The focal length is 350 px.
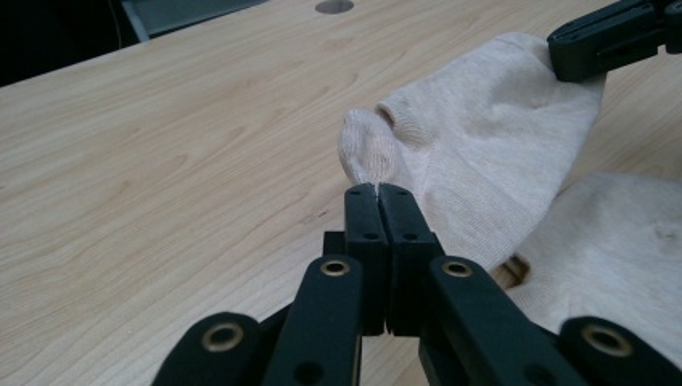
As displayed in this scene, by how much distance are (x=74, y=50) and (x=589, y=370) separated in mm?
1617

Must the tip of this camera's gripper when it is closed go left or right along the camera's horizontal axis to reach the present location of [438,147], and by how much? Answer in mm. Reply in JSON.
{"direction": "right", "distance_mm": 34}

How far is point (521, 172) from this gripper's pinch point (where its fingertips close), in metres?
0.077

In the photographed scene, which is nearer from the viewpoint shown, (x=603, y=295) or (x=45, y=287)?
(x=603, y=295)

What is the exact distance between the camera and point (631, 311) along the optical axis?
0.163 meters

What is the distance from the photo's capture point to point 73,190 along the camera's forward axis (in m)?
0.246

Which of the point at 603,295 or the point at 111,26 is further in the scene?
the point at 111,26

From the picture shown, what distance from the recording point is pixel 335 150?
0.840 ft

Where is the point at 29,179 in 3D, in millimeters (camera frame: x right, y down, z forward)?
(-231, -10, 257)

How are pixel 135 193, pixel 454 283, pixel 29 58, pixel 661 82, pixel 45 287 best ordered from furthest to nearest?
pixel 29 58, pixel 661 82, pixel 135 193, pixel 45 287, pixel 454 283

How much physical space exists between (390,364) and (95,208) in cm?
21.3

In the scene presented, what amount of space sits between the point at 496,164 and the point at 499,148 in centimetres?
1.4

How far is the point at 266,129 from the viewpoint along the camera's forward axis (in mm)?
279

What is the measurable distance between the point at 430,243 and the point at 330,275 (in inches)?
0.93

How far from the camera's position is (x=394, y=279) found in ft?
0.254

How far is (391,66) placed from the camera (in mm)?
331

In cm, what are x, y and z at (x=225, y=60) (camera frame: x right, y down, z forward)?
(-12.0, -13.9, 36.4)

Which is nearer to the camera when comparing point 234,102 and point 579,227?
point 579,227

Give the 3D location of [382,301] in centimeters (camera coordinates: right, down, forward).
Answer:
(0.9, 2.4, 7.9)

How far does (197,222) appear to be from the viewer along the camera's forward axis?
0.219 metres

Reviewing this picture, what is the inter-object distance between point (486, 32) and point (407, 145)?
0.287 m

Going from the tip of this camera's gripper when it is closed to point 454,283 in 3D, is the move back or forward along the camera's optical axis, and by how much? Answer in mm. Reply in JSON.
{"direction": "back", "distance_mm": 47}

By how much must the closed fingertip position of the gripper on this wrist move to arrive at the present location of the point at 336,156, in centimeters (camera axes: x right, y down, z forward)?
(-1.3, -3.4, 13.7)

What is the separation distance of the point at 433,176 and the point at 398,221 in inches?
2.33

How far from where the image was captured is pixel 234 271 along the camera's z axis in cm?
19.4

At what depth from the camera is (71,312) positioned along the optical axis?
0.601 feet

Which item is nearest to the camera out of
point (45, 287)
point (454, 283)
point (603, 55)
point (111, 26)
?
point (454, 283)
